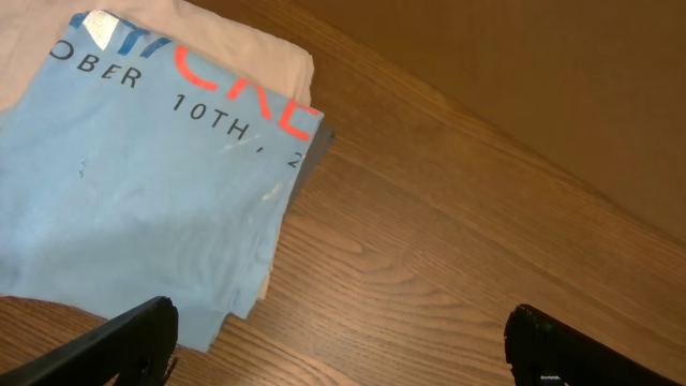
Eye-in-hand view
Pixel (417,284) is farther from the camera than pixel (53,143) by 135 millimetres.
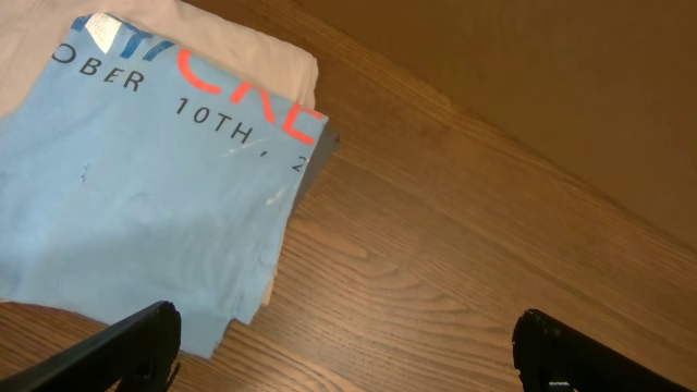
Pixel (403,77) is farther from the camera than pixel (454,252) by 64 millimetres.
